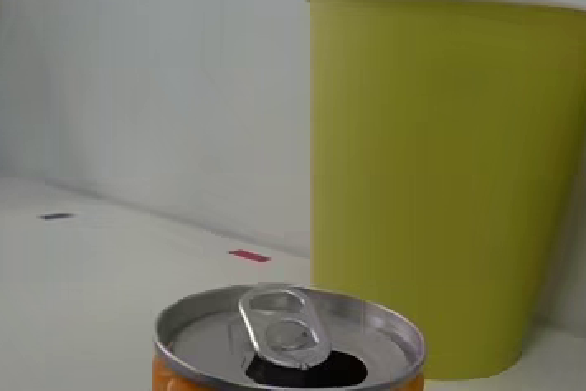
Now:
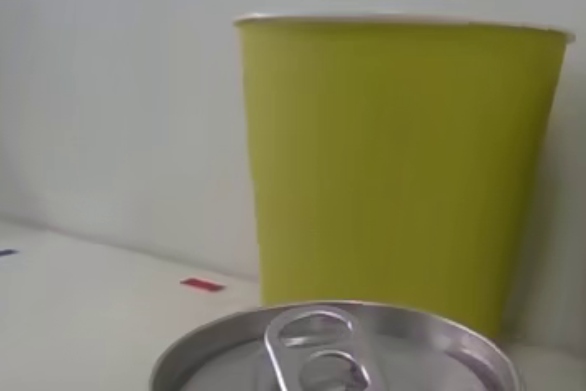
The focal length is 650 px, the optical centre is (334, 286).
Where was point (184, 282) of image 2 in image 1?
[232, 253]
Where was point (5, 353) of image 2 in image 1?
[64, 300]
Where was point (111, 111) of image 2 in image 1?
[173, 86]
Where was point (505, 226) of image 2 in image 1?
[546, 204]
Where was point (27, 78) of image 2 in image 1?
[95, 52]
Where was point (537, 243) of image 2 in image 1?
[576, 231]
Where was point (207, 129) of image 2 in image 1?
[263, 107]
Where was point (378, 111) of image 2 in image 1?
[433, 83]
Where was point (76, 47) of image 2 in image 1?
[144, 24]
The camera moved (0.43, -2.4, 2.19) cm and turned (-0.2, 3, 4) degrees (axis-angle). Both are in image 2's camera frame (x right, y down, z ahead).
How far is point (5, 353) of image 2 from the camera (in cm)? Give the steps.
Match in image 1: (64, 300)
Lens distortion: small
With the camera's turn undone = (64, 300) rotated by (0.2, -3, -4) degrees = (25, 318)
Disparity in y = 318 − 353 = -35 px
Pixels from centre = 318 − 286 = 32 px
Depth = (focal length × move down − pixels from centre × move ahead) ÷ disparity = (650 × (-2.4) − 32 × 2.19) ÷ (-35) = (-1560 − 70.08) ÷ (-35) = -1630.08 ÷ (-35) = 46.6 cm
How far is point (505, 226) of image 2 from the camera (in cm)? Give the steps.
Match in image 1: (546, 204)
Lens distortion: small
With the camera's turn undone = (546, 204) rotated by (0.2, -3, -4) degrees = (503, 190)
Disparity in y = 190 − 226 = -36 px
Pixels from centre = 190 − 286 = -96 px
Depth = (focal length × move down − pixels from centre × move ahead) ÷ disparity = (650 × (-2.4) − (-96) × 2.19) ÷ (-36) = (-1560 − (-210.24)) ÷ (-36) = -1349.76 ÷ (-36) = 37.5 cm
